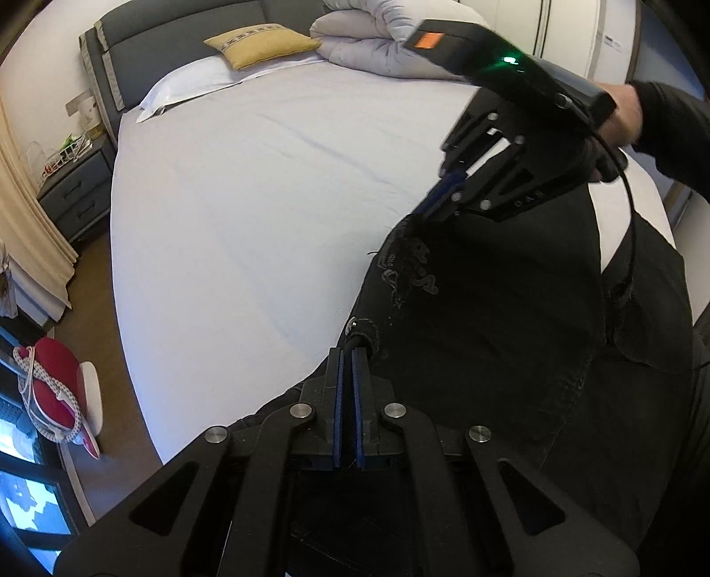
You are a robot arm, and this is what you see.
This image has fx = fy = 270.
Operator: Next, the distance between the bed at pixel <266, 199> and pixel <419, 194>.
Robot: 8.3 inches.
Operator: Next, the distance between pixel <400, 210> and pixel <407, 68>.
Robot: 32.6 inches.
Operator: Next, the distance between pixel <546, 246> and pixel <267, 87>.
Robot: 38.0 inches.
Operator: Next, the distance between pixel <270, 375> and pixel <413, 364>.
Robot: 4.6 inches.
Operator: Pixel <413, 364> vs the bed at pixel <266, 199>, which is nearer the lens?
Robot: Pixel <413, 364>.
Operator: i need the depth for pixel <407, 68>
Robot: 29.2 inches.
Operator: Which sits in front relative to the camera, pixel <546, 246> or pixel <270, 375>?
Robot: Pixel <270, 375>.
Operator: Depth reading at pixel <419, 194>?
Robot: 14.3 inches.
